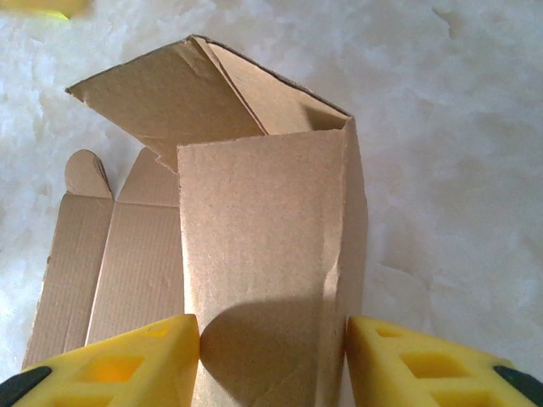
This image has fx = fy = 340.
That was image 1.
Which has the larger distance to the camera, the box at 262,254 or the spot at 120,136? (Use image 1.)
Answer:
the spot at 120,136
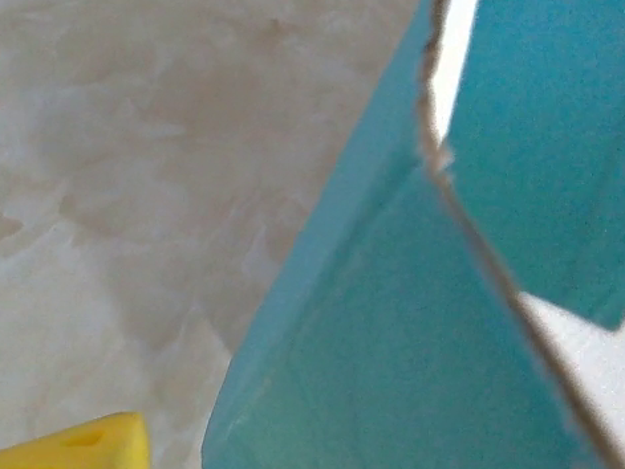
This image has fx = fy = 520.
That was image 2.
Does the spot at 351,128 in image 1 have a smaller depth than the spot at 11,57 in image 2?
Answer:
yes
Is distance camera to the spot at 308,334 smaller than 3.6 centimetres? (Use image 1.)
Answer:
no
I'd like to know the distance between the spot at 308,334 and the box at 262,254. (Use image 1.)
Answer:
roughly 2.2 centimetres
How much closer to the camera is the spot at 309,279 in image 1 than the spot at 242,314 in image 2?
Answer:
9.1 centimetres
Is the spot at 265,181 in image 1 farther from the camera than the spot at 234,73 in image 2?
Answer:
no
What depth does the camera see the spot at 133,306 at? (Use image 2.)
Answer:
roughly 15.7 centimetres
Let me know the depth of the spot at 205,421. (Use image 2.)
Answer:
roughly 14.7 centimetres
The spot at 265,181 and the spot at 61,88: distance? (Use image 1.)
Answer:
roughly 32.7 centimetres
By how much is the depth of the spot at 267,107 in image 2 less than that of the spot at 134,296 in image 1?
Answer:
3.6 centimetres
